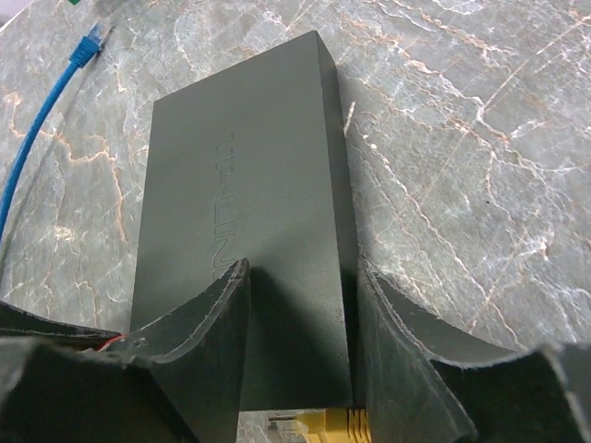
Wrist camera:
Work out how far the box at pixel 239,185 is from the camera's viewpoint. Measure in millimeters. Roughly 170 millimetres
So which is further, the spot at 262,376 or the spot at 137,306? The spot at 137,306
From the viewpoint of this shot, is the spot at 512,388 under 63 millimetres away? Yes
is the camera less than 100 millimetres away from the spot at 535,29 No
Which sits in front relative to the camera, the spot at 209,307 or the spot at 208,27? The spot at 209,307
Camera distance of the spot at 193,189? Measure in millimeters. Roughly 182 millimetres
